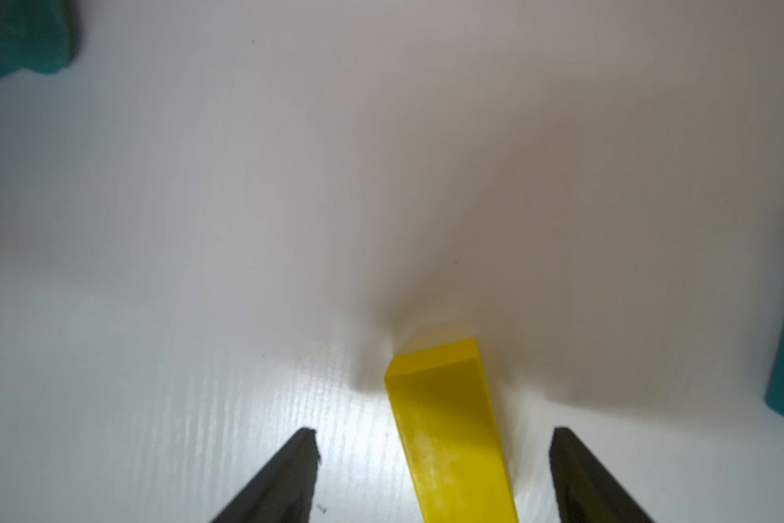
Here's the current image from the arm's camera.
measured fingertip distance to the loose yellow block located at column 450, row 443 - 0.8 cm
